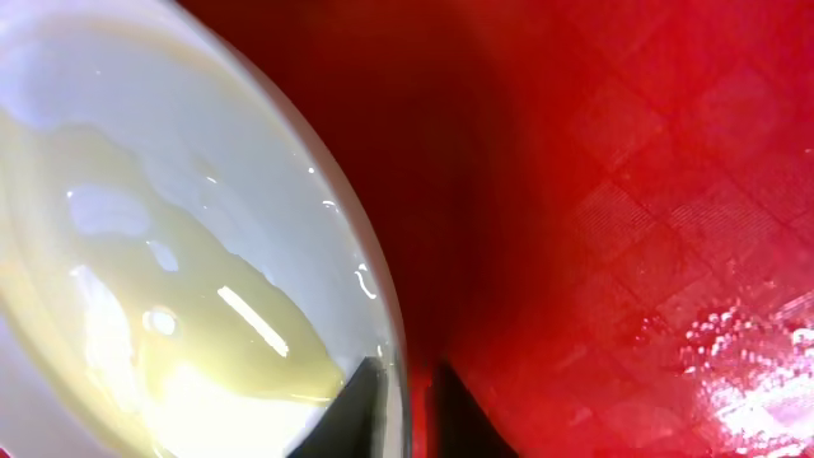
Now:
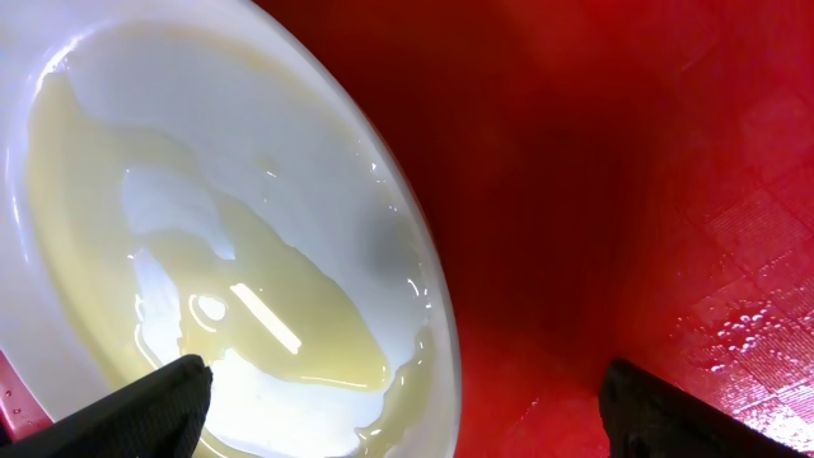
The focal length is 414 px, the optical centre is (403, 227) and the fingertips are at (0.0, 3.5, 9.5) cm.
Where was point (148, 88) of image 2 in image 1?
[75, 86]
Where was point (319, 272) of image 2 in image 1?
[267, 283]
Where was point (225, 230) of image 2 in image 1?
[167, 239]
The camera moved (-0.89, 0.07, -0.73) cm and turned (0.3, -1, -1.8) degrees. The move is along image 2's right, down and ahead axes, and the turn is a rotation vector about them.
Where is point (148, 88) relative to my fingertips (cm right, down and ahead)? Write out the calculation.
Match in image 1: (75, 86)
Lens distortion: small
Without the rotation = (75, 86) rotated by (-0.3, 1, 1.8) degrees = (92, 80)
Shift in x = 92 − 148 = -56 px
Pixels from centre = 92 − 403 = -311 px
Depth = (focal length × move right − pixels from centre × move ahead) / shift = (414 × (-0.89) − (-311) × (-0.73)) / (-56) = (-368.46 − 227.03) / (-56) = -595.49 / (-56) = 10.6 cm
Right of the camera = (x − centre x) × depth / focal length = (148 − 403) × 10.6 / 414 = -6.5 cm
Down from the camera = (y − centre y) × depth / focal length = (88 − 227) × 10.6 / 414 = -3.6 cm
Offset = (right, down, depth) − fingertips = (-6.5, -3.6, 10.6) − (0.0, 3.5, 9.5) = (-6.5, -7.1, 1.1) cm
If I closed now, would that point be between the fingertips? no
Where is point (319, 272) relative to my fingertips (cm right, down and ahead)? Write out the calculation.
Match in image 1: (267, 283)
Lens distortion: small
Without the rotation = (267, 283) rotated by (-0.3, 1, 1.8) degrees = (273, 281)
Shift in x = 273 − 319 = -46 px
Pixels from centre = 273 − 403 = -130 px
Depth = (focal length × move right − pixels from centre × move ahead) / shift = (414 × (-0.89) − (-130) × (-0.73)) / (-46) = (-368.46 − 94.9) / (-46) = -463.36 / (-46) = 10.1 cm
Right of the camera = (x − centre x) × depth / focal length = (319 − 403) × 10.1 / 414 = -2.0 cm
Down from the camera = (y − centre y) × depth / focal length = (272 − 227) × 10.1 / 414 = 1.1 cm
Offset = (right, down, depth) − fingertips = (-2.0, 1.1, 10.1) − (0.0, 3.5, 9.5) = (-2.0, -2.4, 0.6) cm
If I closed now, would that point be between the fingertips? no
